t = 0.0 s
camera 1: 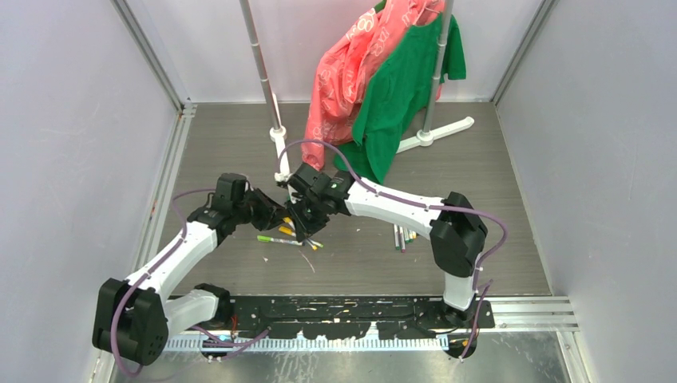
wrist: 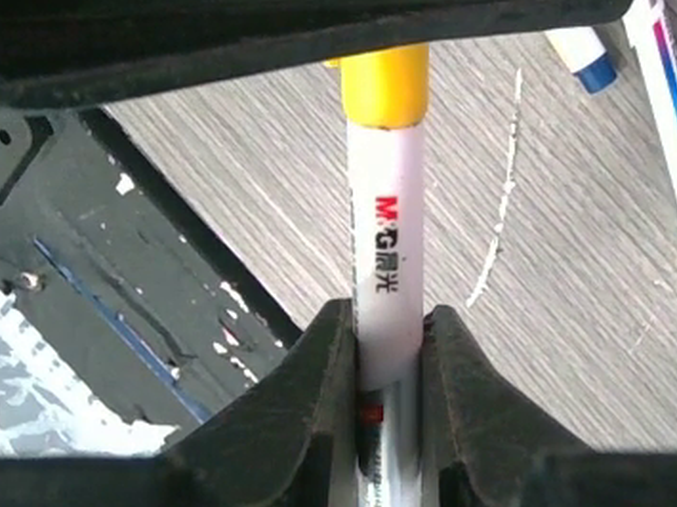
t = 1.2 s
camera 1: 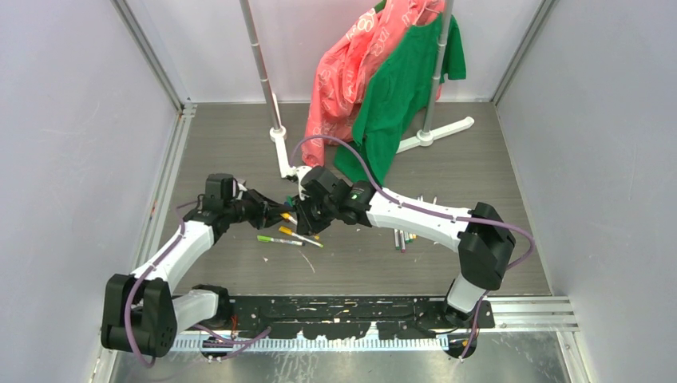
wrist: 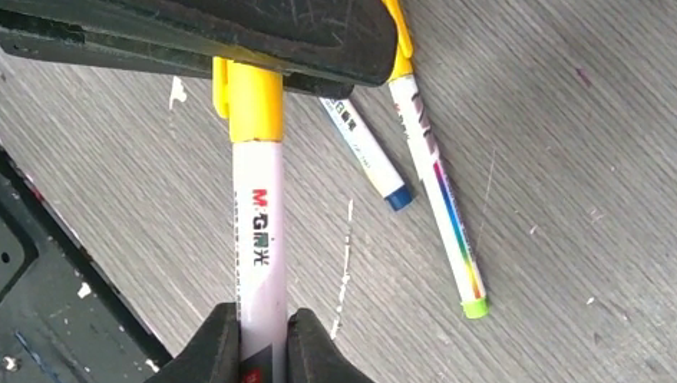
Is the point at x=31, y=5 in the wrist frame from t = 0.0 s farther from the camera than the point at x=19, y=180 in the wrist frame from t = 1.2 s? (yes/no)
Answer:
No.
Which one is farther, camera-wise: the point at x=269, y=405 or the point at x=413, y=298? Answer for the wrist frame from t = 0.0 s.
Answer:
The point at x=413, y=298.
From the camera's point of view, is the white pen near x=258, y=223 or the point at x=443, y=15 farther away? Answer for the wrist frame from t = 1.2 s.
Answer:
The point at x=443, y=15.
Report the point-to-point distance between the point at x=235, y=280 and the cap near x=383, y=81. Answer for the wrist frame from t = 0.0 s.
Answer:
21.3 centimetres.
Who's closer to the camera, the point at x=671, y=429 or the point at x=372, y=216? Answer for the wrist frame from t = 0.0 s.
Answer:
The point at x=372, y=216.
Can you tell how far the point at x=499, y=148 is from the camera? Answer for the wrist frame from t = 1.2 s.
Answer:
24.9 centimetres.
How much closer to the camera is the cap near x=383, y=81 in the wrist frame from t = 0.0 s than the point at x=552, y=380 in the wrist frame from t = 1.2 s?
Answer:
15.1 centimetres.
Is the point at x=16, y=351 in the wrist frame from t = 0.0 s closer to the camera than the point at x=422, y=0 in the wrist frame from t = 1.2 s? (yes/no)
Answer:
No.
